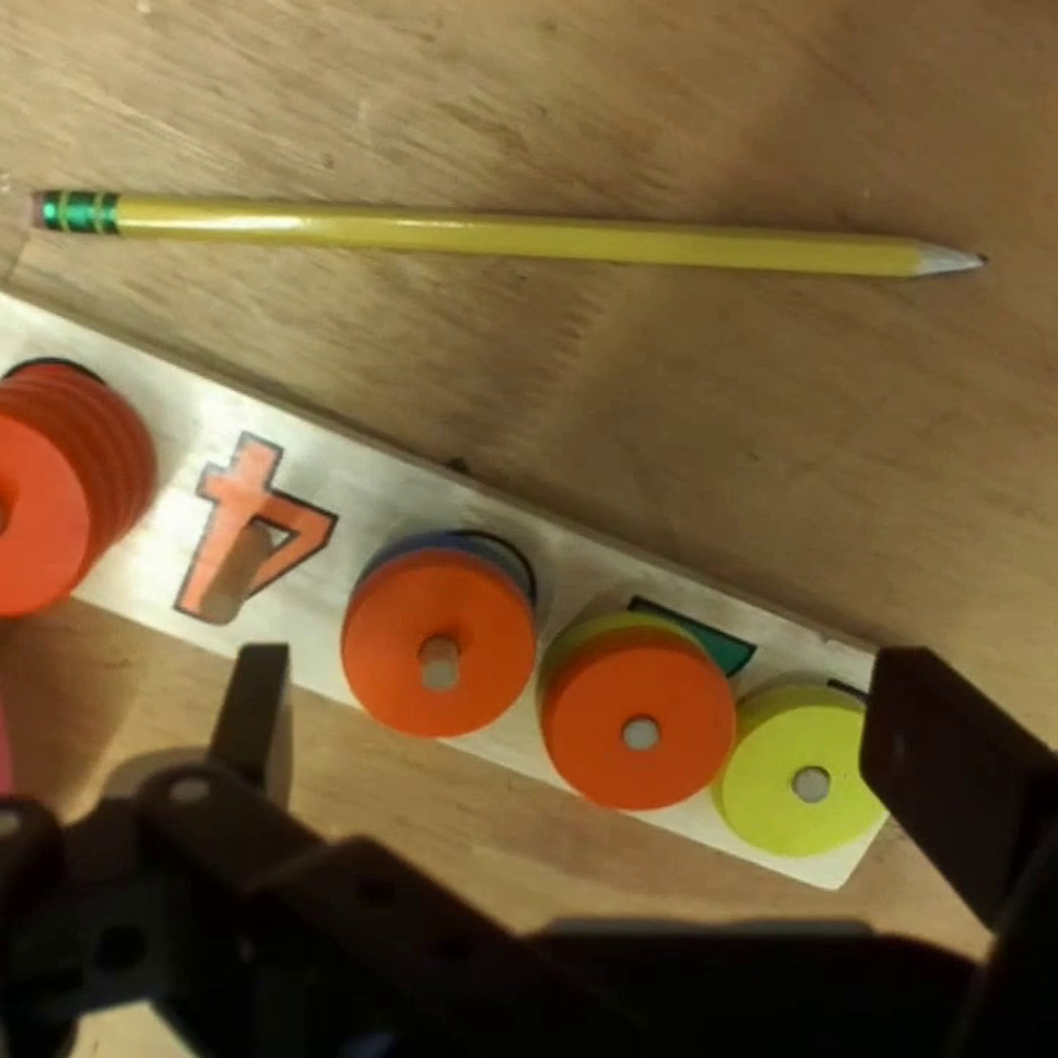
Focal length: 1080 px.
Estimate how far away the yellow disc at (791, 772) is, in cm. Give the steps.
True size ≈ 3.8 cm
Opposite edges: (774, 681), (808, 859)
Apparent size = √((808 - 774)² + (859 - 681)²) = 181 px
Distance = focal length · true size / apparent size = 1080 · 3.8 / 181 = 22.7 cm
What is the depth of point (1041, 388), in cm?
21.4
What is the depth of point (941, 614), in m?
0.229
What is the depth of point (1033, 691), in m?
0.234
